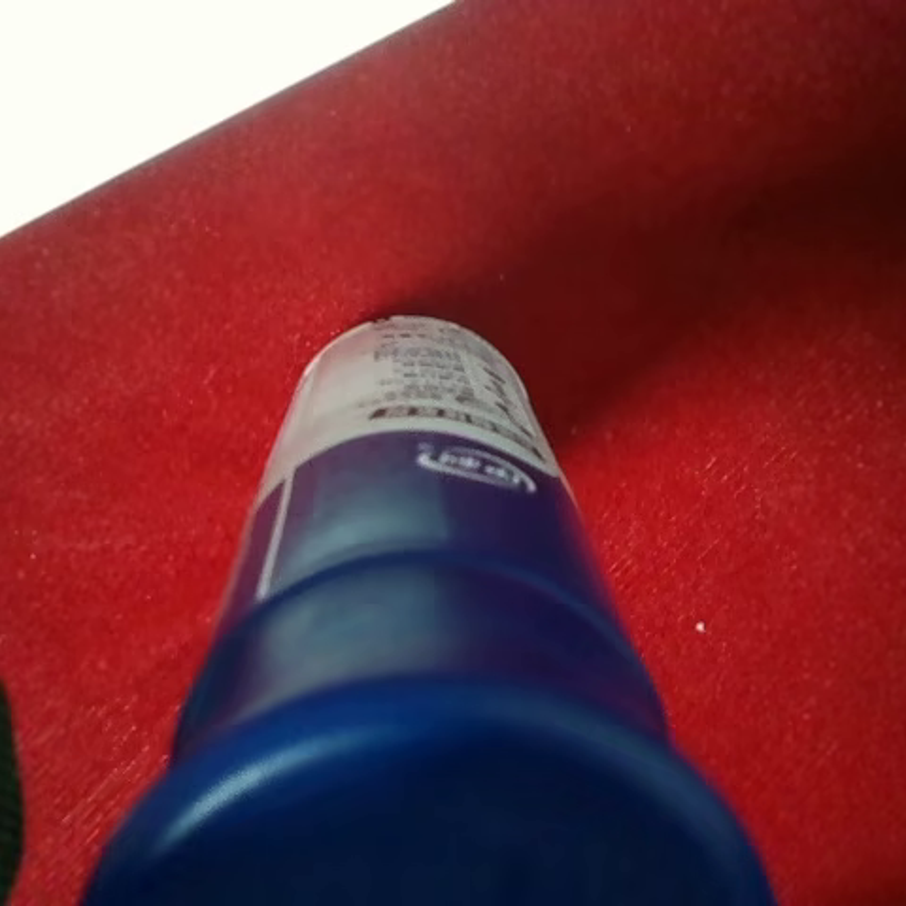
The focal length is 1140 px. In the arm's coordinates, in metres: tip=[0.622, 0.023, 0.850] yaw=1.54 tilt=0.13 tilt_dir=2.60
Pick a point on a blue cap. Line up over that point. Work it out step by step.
Blue cap: pixel (435, 755)
Going straight down, the gripper lands at: (422, 432)
Error right in the image ~ -0.007 m
Error up in the image ~ 0.027 m (measured parallel to the ground, though from here the point appears below the landing spot)
Image right, in the arm's axes = (cos(yaw), sin(yaw)) = (cos(1.54), sin(1.54)) = (0.031, 1.000)
Image up, in the arm's axes = (-sin(yaw), cos(yaw)) = (-1.000, 0.031)
Move = error right * image right + error up * image up = -0.007 * (0.031, 1.000) + 0.027 * (-1.000, 0.031) = (-0.027, -0.006) m
New position = tip + move = (0.622, 0.023) + (-0.027, -0.006) = (0.595, 0.017) m
Length of the move = sqrt((-0.027)**2 + (-0.006)**2) = 0.028 m
Already lined up (within 0.02 m)? 0.028 >= 0.02, so no
